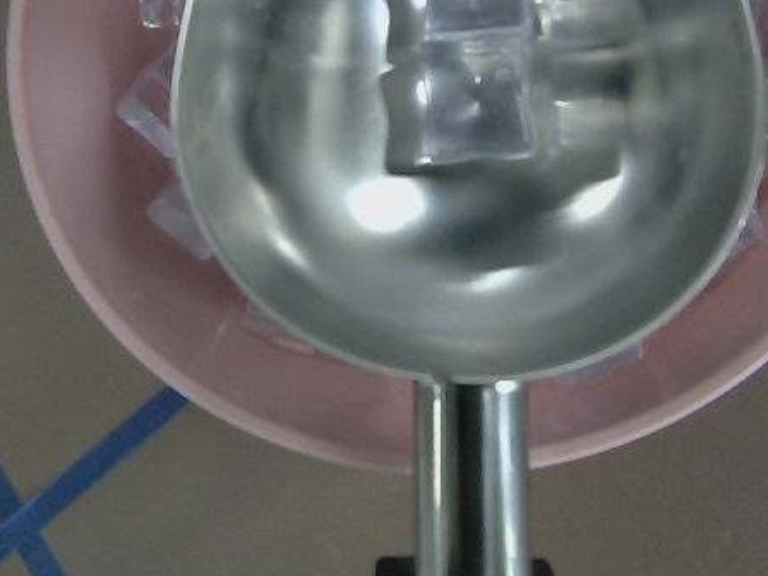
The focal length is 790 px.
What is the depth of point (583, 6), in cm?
15.5
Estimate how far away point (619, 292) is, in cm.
13.1
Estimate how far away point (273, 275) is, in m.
0.135
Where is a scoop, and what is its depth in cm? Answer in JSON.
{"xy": [475, 278], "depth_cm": 13.9}
